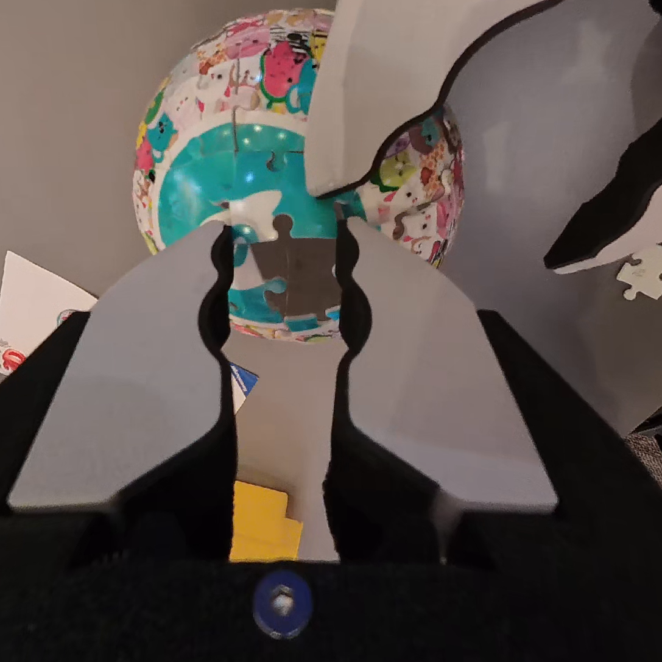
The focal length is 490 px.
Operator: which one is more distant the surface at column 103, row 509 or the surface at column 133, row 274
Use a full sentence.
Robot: Looking at the surface at column 103, row 509 and the surface at column 133, row 274, the one further back is the surface at column 133, row 274.
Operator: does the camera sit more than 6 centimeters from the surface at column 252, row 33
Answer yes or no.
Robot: Yes
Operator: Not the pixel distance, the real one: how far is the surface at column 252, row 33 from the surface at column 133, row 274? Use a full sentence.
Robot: From the surface at column 252, row 33 to the surface at column 133, row 274 it is 9.4 centimeters.
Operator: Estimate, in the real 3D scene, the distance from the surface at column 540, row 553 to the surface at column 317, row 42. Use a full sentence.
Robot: The Euclidean distance from the surface at column 540, row 553 to the surface at column 317, row 42 measures 13.8 centimeters.
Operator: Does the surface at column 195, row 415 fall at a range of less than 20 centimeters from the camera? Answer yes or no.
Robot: Yes
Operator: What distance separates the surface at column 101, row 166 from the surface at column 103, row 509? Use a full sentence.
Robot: The actual distance between the surface at column 101, row 166 and the surface at column 103, row 509 is close to 27.0 centimeters.
